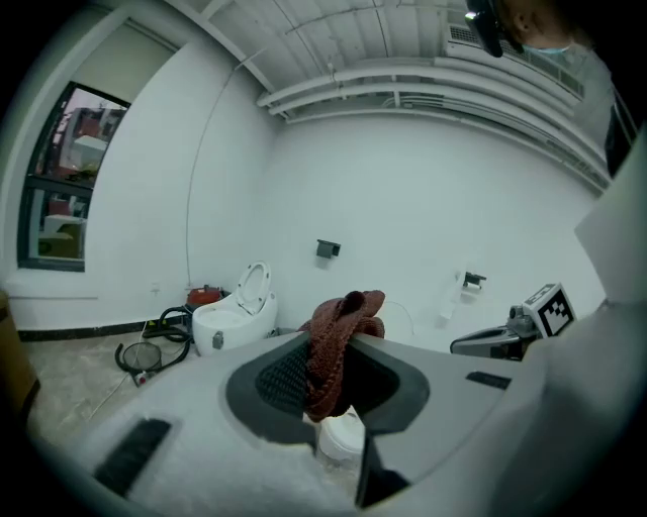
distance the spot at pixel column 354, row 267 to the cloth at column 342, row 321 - 1.157 metres.
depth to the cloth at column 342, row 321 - 0.098 metres.
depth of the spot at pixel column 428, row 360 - 0.056 metres.
